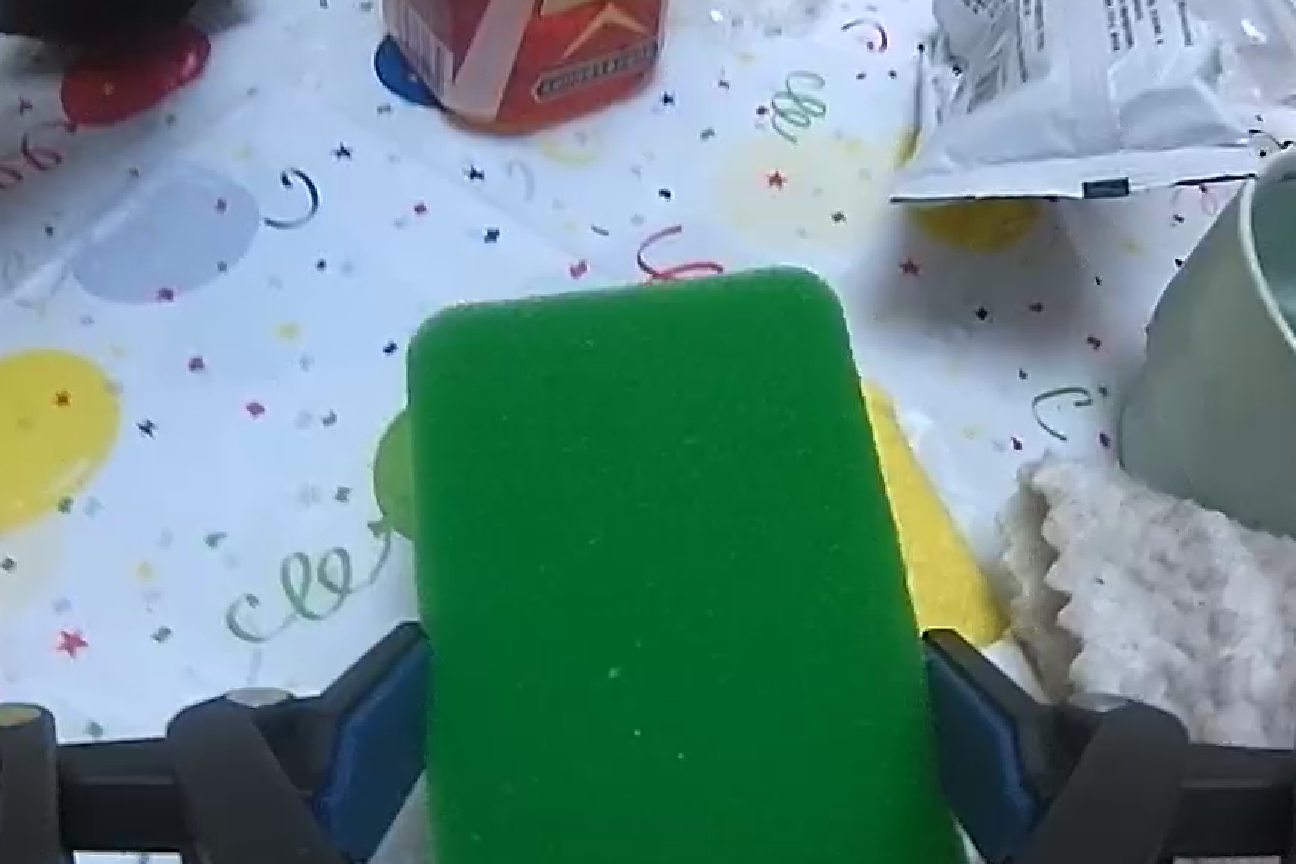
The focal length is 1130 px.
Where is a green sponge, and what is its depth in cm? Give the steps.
Location: (664, 582)
Edges: (431, 649), (915, 614)
Span in pixels = √((915 - 431)² + (649 - 614)²) = 485 px
Physical span ≈ 6.0 cm
Distance from the camera = focal length · physical span / span in pixels = 1130 · 6.0 / 485 = 14.0 cm
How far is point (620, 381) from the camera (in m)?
0.15
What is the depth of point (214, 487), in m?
0.21
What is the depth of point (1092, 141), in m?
0.22
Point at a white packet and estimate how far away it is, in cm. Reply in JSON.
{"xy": [1119, 67], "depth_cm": 22.2}
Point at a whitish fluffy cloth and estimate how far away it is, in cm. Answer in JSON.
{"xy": [1286, 628], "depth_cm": 16.5}
